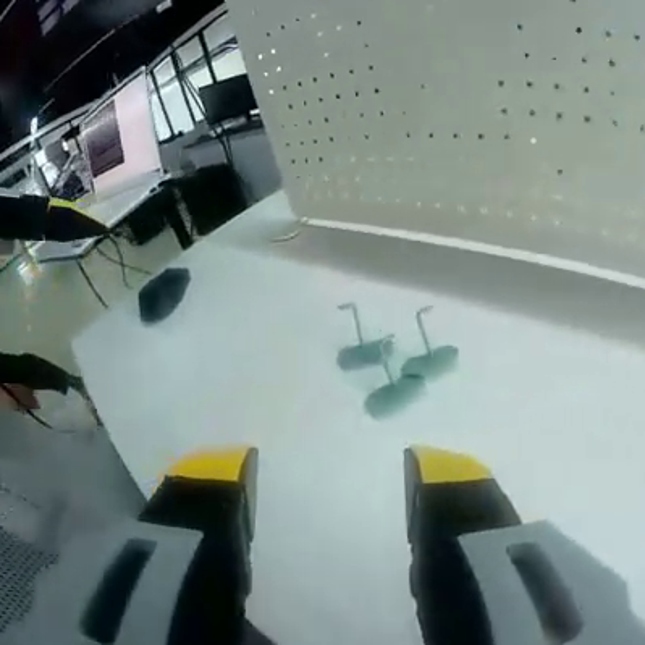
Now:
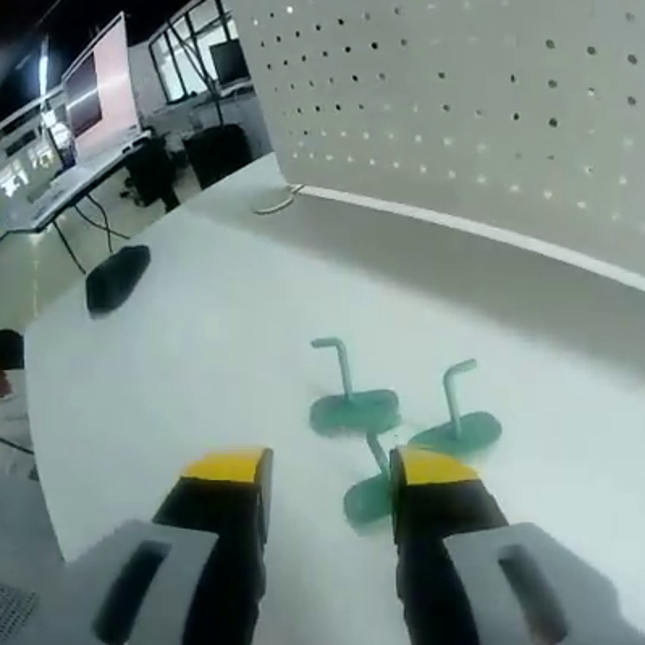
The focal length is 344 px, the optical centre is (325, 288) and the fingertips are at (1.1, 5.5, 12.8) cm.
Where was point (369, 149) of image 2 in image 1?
[366, 187]
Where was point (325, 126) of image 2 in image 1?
[331, 170]
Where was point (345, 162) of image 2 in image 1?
[349, 197]
